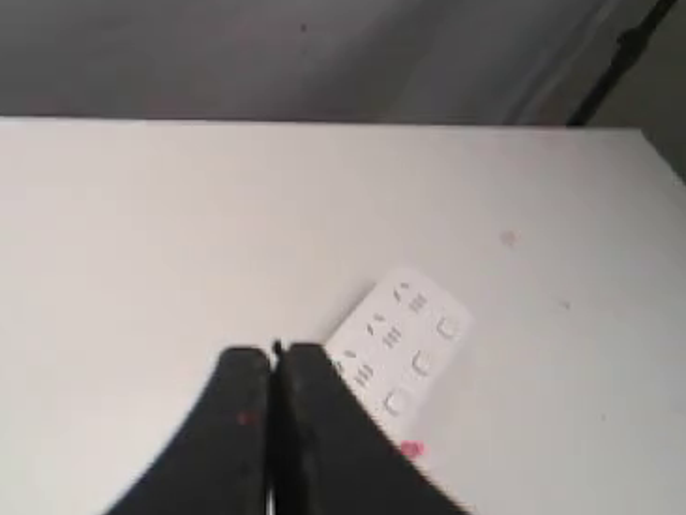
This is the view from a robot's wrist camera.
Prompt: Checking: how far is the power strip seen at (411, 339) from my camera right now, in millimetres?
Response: About 665 millimetres from the camera.

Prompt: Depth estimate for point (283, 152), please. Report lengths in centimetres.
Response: Approximately 80.2 centimetres.

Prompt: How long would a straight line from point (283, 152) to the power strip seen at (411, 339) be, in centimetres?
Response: About 22.6 centimetres.

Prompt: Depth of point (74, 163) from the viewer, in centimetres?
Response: 68.2 centimetres or so.

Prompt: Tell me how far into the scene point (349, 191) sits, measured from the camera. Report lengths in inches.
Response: Close to 31.5 inches.

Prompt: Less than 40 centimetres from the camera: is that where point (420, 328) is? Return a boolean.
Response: False

